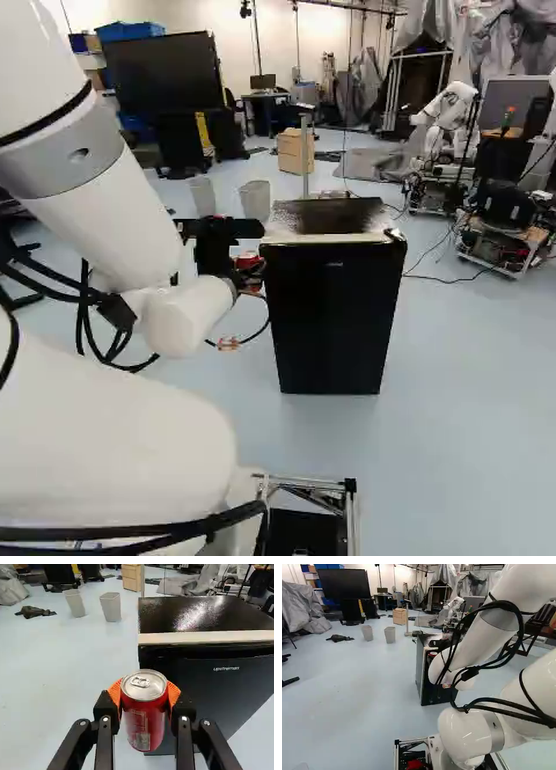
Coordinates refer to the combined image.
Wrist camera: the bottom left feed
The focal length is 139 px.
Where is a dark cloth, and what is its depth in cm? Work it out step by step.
Position in the image: (35, 611)
Edges: (17, 612), (55, 612)
Size in the image = 55 - 17 = 38 px
True size ≈ 72.1 cm
Depth = focal length · true size / size in the image = 139 · 72.1 / 38 = 263.7 cm
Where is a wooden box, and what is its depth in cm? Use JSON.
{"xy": [131, 576], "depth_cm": 332.6}
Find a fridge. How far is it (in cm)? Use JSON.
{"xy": [234, 684], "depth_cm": 43.2}
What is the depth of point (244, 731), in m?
0.97
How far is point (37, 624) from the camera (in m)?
2.20
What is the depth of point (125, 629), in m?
2.09
